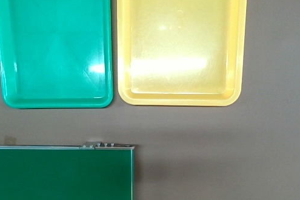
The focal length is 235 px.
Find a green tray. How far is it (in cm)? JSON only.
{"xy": [52, 42], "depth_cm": 52.5}
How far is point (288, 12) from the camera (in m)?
0.50
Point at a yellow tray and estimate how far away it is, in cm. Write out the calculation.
Pixel: (181, 42)
Edge pixels: (117, 44), (244, 44)
Apparent span = 244 - 117 = 127 px
True span ≈ 26.7 cm
Distance from the camera = focal length × true span / apparent span = 235 × 26.7 / 127 = 49.4 cm
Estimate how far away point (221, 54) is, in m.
0.52
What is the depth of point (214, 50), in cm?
51.4
